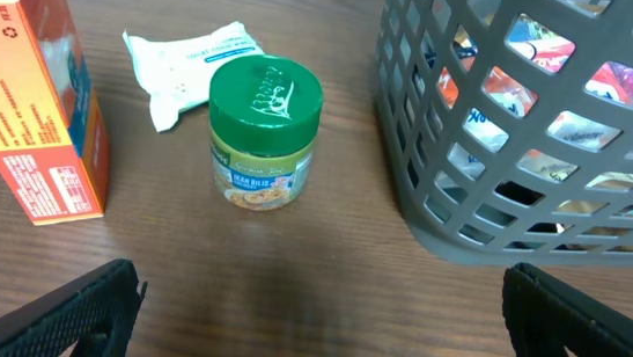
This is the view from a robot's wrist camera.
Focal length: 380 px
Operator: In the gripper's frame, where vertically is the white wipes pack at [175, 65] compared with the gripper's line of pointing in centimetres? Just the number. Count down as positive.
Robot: -0.3
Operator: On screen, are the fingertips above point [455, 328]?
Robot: yes
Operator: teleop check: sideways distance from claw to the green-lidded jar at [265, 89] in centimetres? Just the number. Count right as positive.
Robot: -3.1
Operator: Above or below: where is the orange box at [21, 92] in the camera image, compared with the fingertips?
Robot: above
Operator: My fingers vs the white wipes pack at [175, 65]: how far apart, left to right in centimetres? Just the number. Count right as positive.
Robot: -11.2
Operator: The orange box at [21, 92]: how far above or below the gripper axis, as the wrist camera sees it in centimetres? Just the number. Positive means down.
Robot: -2.4
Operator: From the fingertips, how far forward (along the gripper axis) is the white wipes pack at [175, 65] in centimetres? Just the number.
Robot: 21.7
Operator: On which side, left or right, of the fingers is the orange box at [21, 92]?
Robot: left
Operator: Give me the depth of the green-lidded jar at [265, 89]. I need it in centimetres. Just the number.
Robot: 21.5
